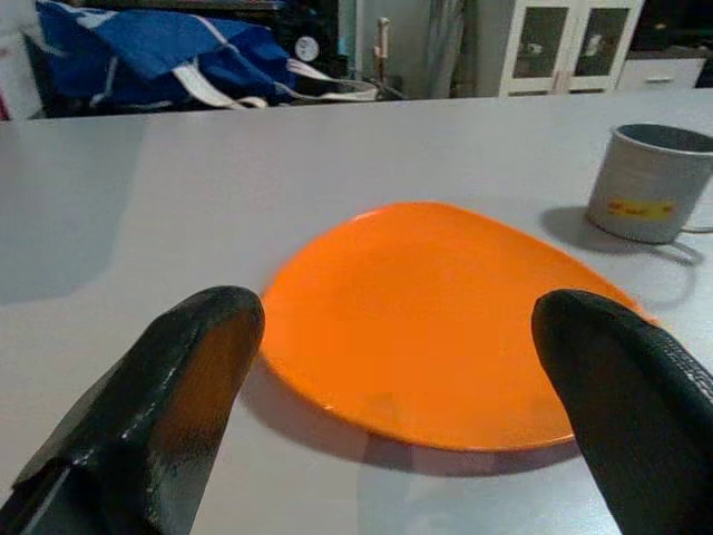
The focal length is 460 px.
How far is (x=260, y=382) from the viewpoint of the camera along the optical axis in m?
0.231

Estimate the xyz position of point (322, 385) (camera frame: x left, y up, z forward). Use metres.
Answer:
(0.018, -0.058, 0.220)

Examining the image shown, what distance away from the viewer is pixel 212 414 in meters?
0.079

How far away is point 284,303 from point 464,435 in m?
0.128

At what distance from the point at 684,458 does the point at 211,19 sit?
87.5 cm

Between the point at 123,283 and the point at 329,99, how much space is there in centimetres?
60.1

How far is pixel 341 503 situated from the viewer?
0.183 metres

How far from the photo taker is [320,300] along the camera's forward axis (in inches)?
11.32

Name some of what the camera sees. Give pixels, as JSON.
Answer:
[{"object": "plate", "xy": [435, 323]}]

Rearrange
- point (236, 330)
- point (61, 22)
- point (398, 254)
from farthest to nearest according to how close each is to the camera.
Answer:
point (61, 22), point (398, 254), point (236, 330)

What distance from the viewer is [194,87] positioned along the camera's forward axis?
2.404ft

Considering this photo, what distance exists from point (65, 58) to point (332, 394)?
76.3 cm

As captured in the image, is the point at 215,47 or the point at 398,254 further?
the point at 215,47

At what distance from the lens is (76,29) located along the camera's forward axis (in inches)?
26.96

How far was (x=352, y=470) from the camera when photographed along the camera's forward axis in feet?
0.637

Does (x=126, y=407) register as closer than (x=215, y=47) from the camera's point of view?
Yes

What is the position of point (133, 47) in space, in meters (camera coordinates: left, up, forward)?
(0.350, 0.337, 0.696)

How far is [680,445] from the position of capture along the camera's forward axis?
6.2cm
